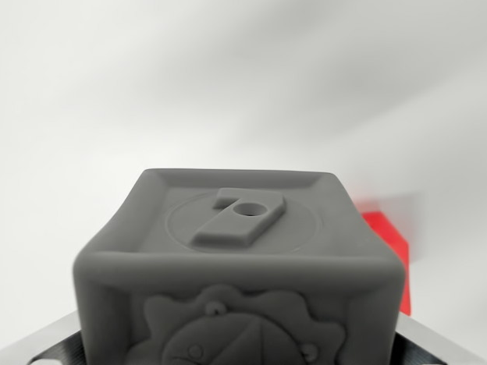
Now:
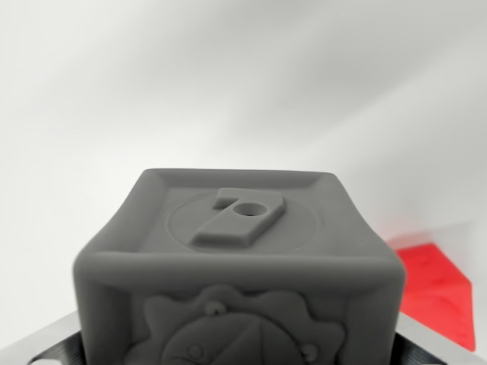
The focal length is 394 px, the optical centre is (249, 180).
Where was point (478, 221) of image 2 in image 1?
[426, 193]
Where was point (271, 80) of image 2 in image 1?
[231, 31]
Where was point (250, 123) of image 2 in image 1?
[207, 74]
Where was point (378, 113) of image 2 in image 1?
[335, 75]
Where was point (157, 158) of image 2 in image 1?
[112, 102]
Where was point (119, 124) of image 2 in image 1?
[75, 62]
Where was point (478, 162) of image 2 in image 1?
[429, 133]
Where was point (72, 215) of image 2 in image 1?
[21, 154]
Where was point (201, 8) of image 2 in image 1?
out of view
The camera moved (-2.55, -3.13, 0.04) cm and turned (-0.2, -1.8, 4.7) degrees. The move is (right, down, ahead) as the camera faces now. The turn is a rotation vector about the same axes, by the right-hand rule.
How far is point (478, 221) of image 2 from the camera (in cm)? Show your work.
In image 1: (426, 193)
Lens distortion: small
Without the rotation = (426, 193) rotated by (0.2, 1.8, -4.7) degrees = (441, 177)
Shift in y = 177 - 221 = -44 px
Pixels from centre = 177 - 180 = -3 px
Depth = (focal length · move down - pixels from centre · move ahead) / shift = (394 · (-3.13) - (-3) · 0.04) / (-44) = (-1233.22 - (-0.12)) / (-44) = -1233.1 / (-44) = 28.0 cm
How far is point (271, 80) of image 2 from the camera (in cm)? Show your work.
In image 1: (231, 31)
Lens distortion: small
Without the rotation = (231, 31) rotated by (0.2, 1.8, -4.7) degrees = (231, 31)
Shift in y = 31 - 80 = -49 px
Pixels from centre = 31 - 180 = -149 px
Depth = (focal length · move down - pixels from centre · move ahead) / shift = (394 · (-3.13) - (-149) · 0.04) / (-49) = (-1233.22 - (-5.96)) / (-49) = -1227.26 / (-49) = 25.0 cm
